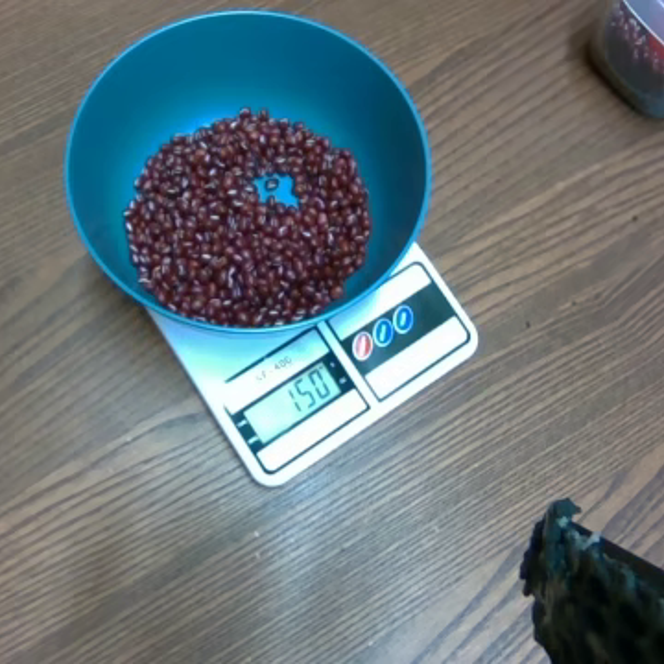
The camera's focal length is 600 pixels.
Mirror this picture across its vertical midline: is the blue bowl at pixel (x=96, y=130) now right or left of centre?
right

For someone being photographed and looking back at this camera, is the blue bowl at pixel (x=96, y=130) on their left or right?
right

